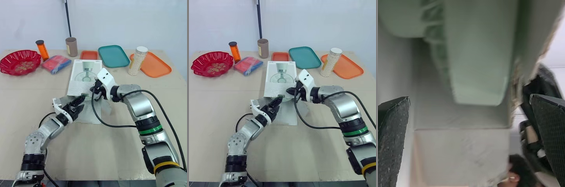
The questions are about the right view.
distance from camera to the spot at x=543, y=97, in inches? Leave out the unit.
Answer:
3.7
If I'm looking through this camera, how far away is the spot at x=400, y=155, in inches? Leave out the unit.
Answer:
3.5
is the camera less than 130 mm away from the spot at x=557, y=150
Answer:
Yep
